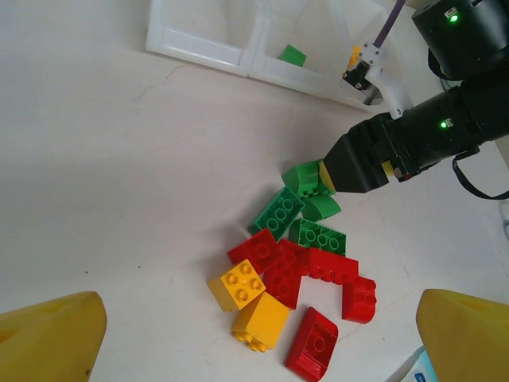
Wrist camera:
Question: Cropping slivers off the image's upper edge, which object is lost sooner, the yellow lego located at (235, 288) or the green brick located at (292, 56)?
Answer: the green brick

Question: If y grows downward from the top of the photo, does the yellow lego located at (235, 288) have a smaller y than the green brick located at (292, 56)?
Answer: no

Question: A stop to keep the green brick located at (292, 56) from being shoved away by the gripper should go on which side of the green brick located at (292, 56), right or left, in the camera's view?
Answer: right

